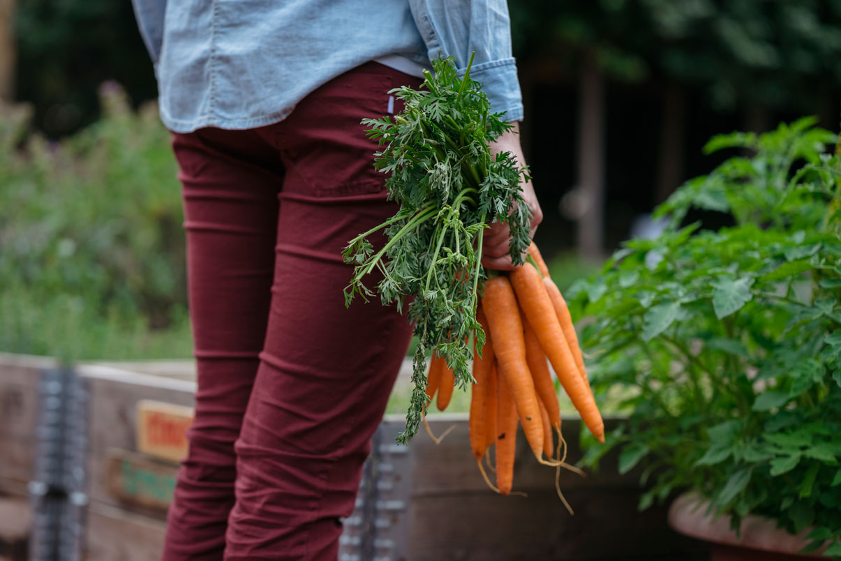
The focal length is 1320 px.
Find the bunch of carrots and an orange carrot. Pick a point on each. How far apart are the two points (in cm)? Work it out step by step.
Bunch of carrots: pixel (522, 371), depth ≈ 130.2 cm
Orange carrot: pixel (512, 357), depth ≈ 130.1 cm
Difference across the image ≈ 1.7 cm
Depth difference = 130.2 - 130.1 = 0.1 cm
Distance = sqrt(difference across the image^2 + depth difference^2) = sqrt(1.7^2 + 0.1^2) = 1.7 cm
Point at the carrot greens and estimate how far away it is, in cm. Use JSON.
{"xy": [441, 218], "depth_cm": 116.0}
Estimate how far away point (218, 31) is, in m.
1.25
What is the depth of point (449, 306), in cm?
111.6
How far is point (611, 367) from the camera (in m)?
1.61
